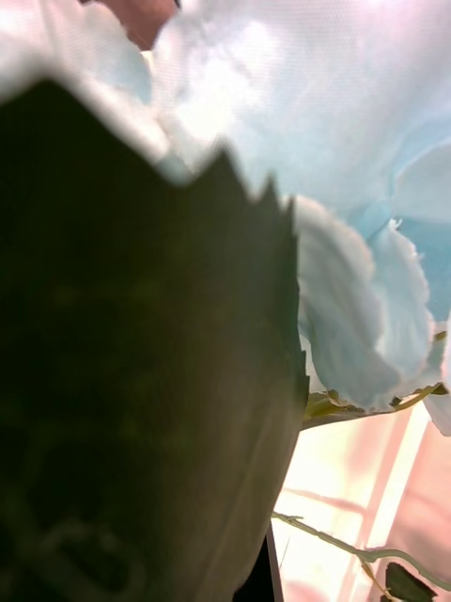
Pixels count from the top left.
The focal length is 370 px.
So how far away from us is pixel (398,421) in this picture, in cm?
30.3
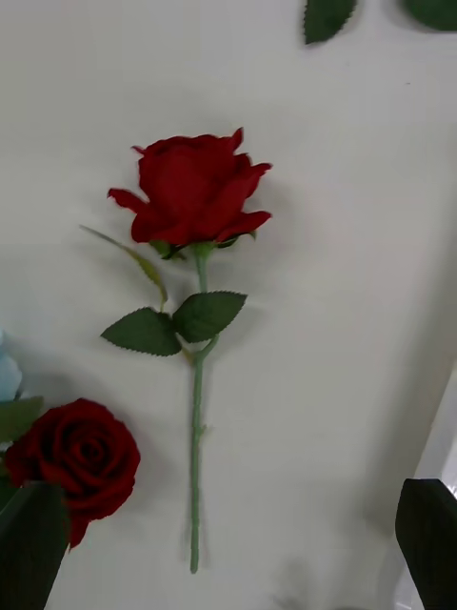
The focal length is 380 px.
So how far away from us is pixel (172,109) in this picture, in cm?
25.5
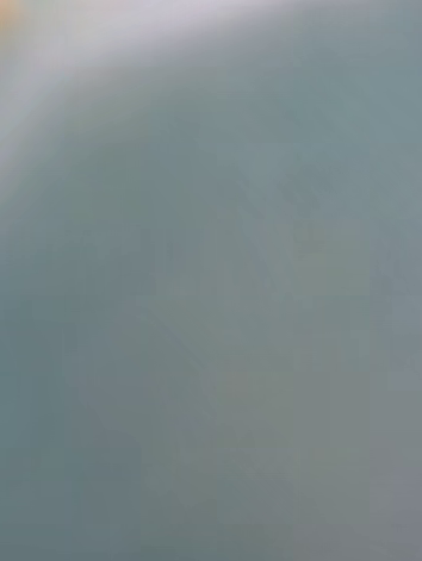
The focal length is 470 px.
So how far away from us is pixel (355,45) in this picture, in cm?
18.6
